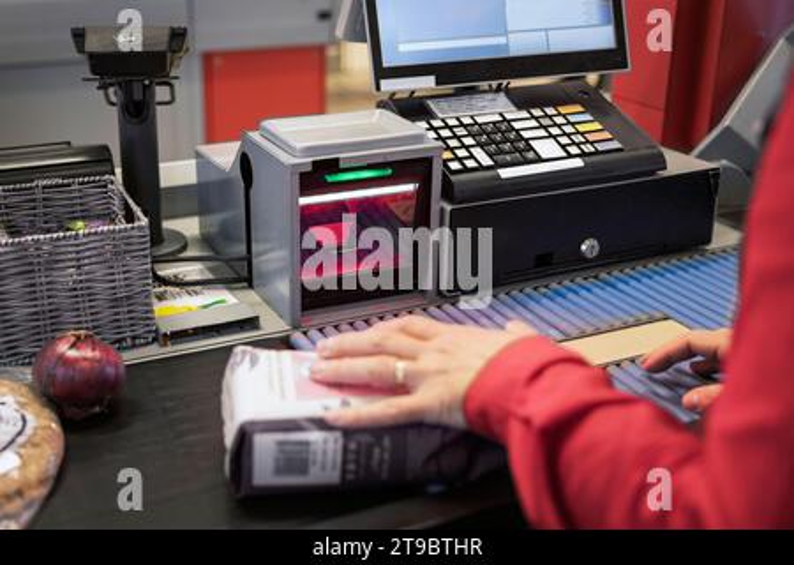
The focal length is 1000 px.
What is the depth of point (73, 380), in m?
0.959
